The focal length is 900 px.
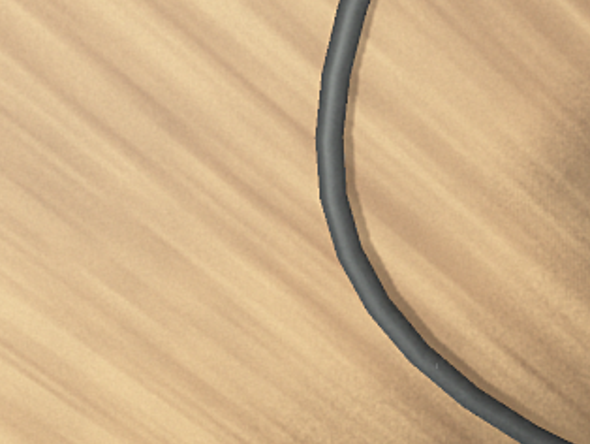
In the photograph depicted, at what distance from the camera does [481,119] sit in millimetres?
200

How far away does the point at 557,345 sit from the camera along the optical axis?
0.716 ft

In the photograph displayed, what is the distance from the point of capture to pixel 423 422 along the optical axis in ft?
0.76

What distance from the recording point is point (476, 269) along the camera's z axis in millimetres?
213

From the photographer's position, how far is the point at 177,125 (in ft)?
0.68

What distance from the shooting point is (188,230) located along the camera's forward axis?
21.7 centimetres
